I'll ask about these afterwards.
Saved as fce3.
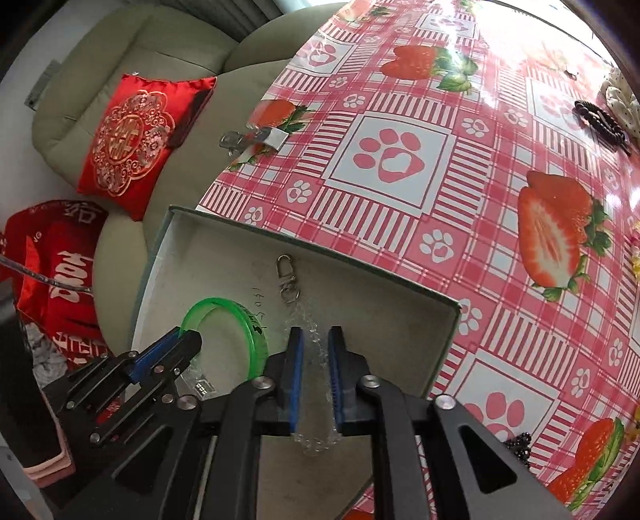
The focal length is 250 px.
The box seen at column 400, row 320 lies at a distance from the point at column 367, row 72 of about 20.7cm.
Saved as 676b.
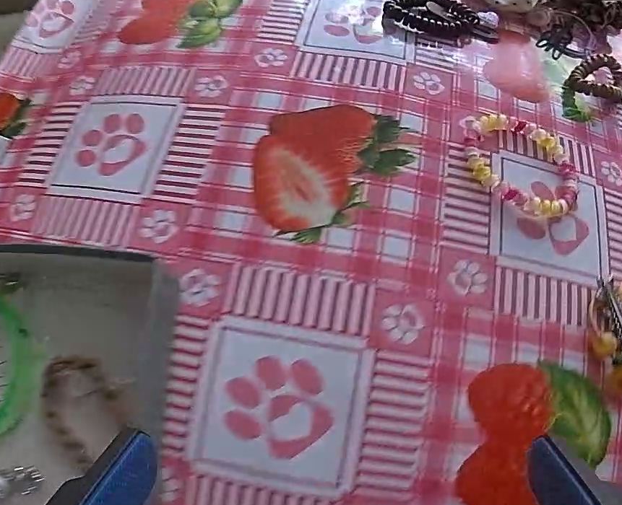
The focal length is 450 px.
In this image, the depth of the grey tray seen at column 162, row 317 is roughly 17.9cm.
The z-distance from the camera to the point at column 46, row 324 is 19.3cm.
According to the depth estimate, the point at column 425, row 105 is 24.6cm from the camera.
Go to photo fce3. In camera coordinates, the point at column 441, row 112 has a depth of 12.8cm.
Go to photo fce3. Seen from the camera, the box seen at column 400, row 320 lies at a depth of 11.4cm.
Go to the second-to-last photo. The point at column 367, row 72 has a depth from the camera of 16.1cm.
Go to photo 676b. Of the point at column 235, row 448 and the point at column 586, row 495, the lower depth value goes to the point at column 586, row 495.
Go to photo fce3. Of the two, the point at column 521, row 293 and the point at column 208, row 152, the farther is the point at column 208, row 152.
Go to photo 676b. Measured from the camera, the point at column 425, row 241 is 21.3cm away.
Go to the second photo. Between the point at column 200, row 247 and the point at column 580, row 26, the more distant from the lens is the point at column 580, row 26.
